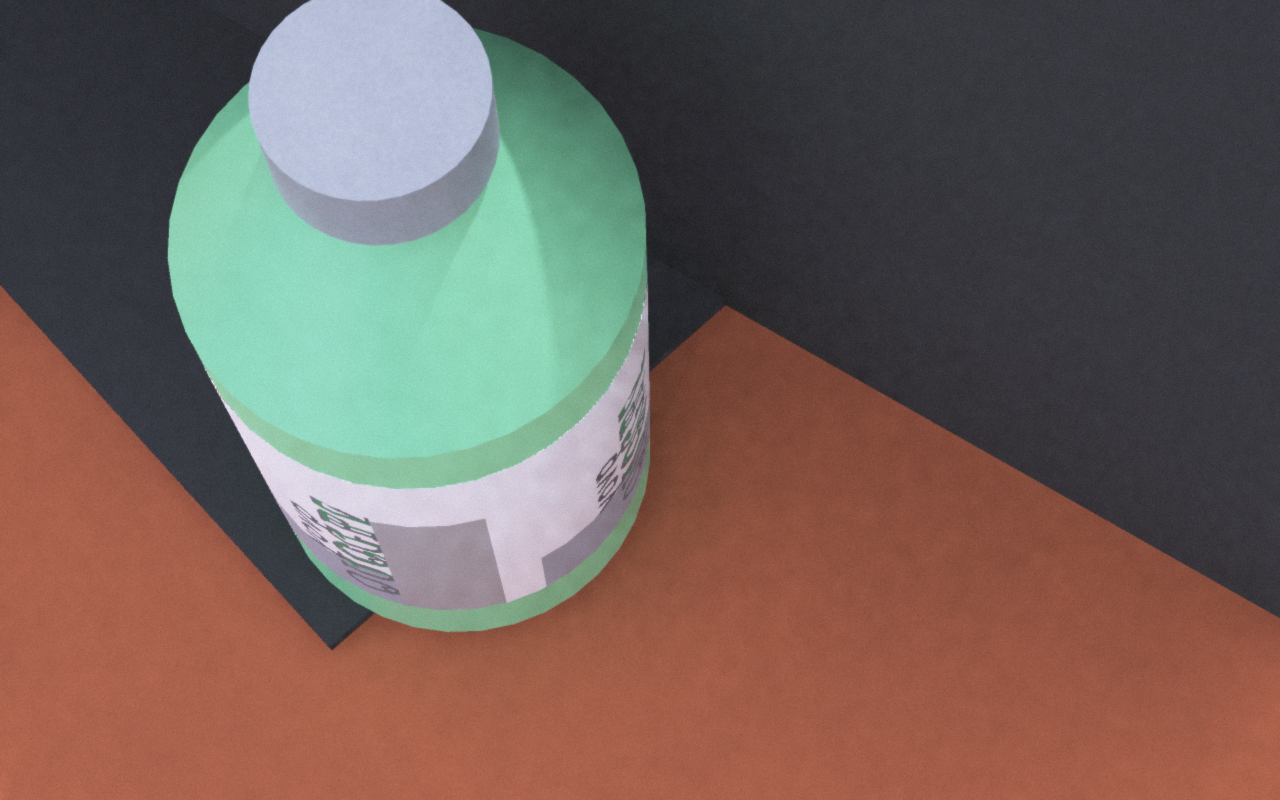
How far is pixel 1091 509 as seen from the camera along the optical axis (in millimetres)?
394

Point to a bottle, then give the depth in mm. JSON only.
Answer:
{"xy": [424, 308], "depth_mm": 285}

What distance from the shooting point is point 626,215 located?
12.02 inches

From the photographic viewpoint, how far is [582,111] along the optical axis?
12.16 inches

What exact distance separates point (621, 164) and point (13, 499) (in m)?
0.151

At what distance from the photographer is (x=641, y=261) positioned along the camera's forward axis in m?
0.306

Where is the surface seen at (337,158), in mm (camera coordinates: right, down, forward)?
(-37, -29, 267)

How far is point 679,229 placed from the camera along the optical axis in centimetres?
39.1

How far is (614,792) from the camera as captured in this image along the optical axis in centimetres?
37.8

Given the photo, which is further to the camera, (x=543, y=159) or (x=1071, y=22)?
(x=543, y=159)

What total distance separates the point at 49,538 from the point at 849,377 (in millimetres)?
148

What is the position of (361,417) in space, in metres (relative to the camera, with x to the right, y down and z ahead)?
(-0.037, 0.002, 0.294)

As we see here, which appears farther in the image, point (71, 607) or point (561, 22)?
point (71, 607)

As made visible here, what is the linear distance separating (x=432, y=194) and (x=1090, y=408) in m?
0.136

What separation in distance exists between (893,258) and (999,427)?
0.049 m

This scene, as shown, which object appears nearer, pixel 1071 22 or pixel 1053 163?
pixel 1071 22

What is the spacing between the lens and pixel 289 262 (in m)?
0.285

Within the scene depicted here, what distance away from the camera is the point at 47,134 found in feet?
1.378
